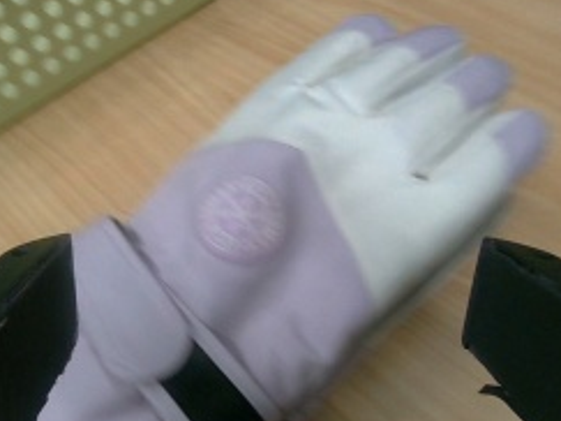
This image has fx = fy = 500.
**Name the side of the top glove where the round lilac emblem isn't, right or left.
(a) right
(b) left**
a

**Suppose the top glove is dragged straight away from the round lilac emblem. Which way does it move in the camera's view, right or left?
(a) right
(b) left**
a

